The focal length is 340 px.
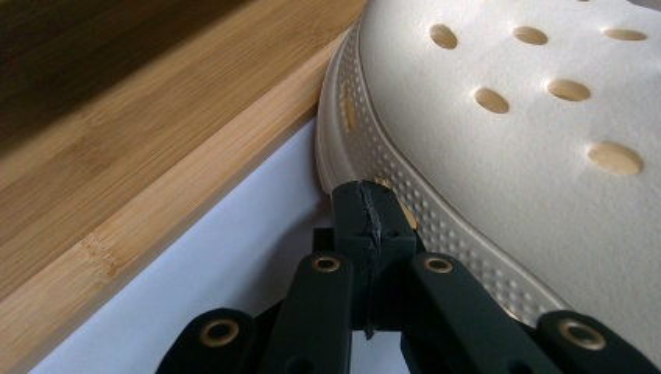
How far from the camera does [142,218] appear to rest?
12.2 cm

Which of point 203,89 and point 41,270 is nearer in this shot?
point 41,270

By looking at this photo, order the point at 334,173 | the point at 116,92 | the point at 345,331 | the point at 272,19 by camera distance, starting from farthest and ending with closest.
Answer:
the point at 272,19
the point at 116,92
the point at 334,173
the point at 345,331

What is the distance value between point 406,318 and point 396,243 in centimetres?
1.8

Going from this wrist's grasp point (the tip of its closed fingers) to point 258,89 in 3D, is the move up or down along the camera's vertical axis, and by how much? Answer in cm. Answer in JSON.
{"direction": "up", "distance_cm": 5.2}

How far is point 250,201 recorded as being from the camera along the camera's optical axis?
136 millimetres

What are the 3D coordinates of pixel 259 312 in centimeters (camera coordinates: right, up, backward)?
(-2.5, -4.4, -11.7)

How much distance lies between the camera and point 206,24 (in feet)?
0.570

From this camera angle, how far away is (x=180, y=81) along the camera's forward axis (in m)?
0.156

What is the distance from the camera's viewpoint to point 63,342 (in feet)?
0.363

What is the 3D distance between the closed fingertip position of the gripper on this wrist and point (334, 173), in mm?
15

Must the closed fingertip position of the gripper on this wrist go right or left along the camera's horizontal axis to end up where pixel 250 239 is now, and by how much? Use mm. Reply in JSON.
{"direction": "left", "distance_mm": 40}

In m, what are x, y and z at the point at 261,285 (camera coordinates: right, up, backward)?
(-0.025, -0.035, -0.121)

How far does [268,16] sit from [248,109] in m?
0.066

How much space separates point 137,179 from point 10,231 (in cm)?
4.5

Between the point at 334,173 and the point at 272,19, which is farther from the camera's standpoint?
the point at 272,19

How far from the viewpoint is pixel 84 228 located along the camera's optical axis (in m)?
0.123

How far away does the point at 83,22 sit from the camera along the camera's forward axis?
0.170 m

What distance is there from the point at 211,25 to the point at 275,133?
78 millimetres

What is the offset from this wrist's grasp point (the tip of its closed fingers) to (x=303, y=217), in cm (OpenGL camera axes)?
(-2.0, -0.4, -2.0)

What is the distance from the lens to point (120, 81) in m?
0.154

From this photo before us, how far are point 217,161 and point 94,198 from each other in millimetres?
48

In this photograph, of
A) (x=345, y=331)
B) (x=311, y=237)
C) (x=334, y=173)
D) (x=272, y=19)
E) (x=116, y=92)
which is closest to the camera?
(x=345, y=331)

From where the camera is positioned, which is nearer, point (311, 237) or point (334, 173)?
point (334, 173)

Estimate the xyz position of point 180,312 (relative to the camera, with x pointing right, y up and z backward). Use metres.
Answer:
(-0.052, -0.043, -0.116)

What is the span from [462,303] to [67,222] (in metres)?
0.136

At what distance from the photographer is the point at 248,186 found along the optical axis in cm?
13.8
